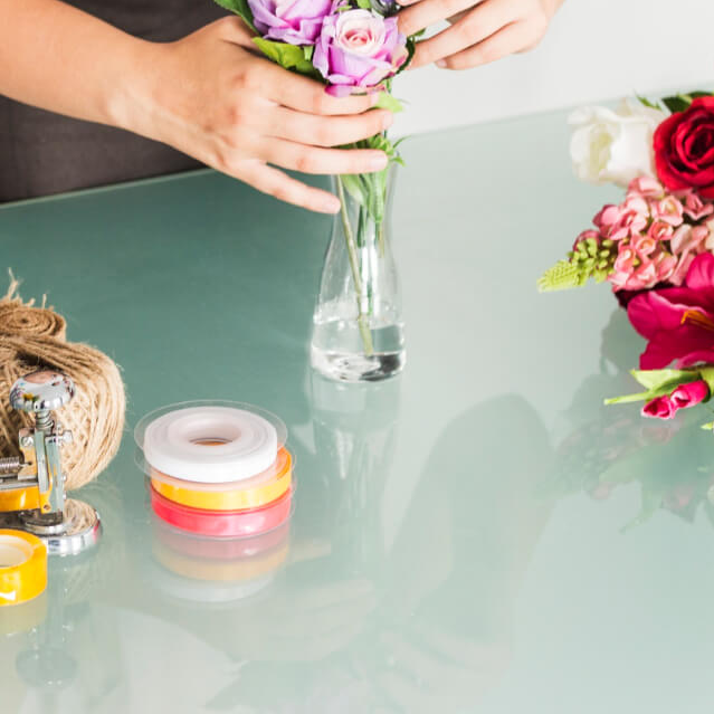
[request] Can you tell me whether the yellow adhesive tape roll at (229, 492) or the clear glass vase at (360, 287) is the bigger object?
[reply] clear glass vase
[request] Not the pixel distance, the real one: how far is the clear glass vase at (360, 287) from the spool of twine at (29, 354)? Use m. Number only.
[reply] 0.23
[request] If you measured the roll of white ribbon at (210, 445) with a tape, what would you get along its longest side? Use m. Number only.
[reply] 0.07
